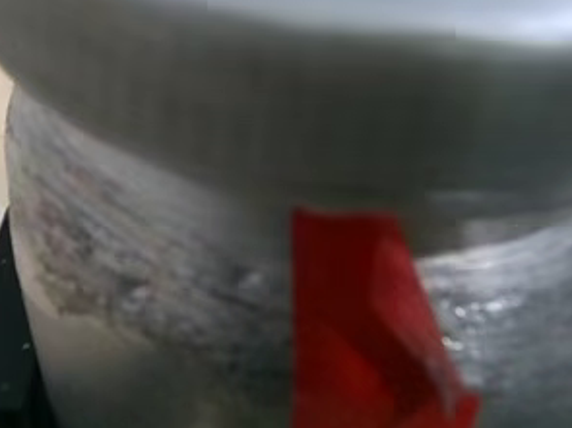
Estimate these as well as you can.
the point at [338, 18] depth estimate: 4.9 cm
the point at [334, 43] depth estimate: 4.8 cm
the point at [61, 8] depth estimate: 5.1 cm
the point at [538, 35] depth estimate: 5.0 cm
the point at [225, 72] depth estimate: 5.0 cm
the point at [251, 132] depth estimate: 5.2 cm
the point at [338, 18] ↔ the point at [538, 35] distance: 1.3 cm
